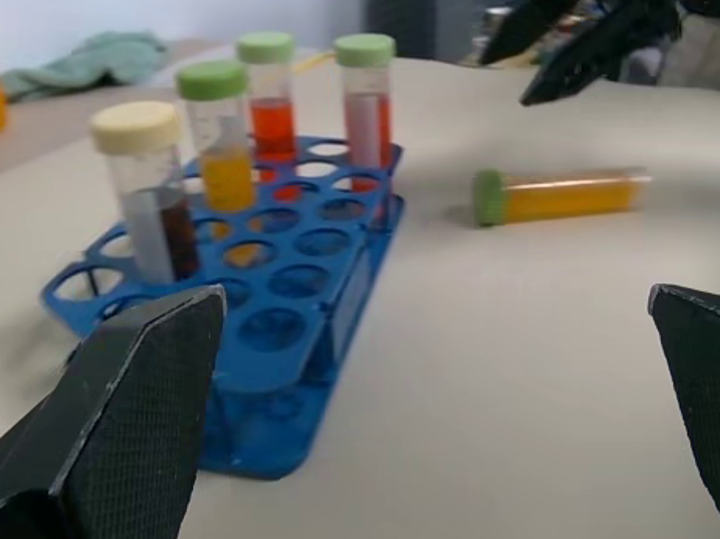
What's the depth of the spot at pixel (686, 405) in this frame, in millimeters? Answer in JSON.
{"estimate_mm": 90}
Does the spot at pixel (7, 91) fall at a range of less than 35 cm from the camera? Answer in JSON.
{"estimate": false}
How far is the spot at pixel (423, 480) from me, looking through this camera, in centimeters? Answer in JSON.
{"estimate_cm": 23.5}
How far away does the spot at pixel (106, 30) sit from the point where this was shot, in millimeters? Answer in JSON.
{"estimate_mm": 816}
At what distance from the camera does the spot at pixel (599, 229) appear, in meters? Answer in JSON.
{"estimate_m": 0.392}
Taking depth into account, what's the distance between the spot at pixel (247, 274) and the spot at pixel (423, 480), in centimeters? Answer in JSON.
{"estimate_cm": 11.7}
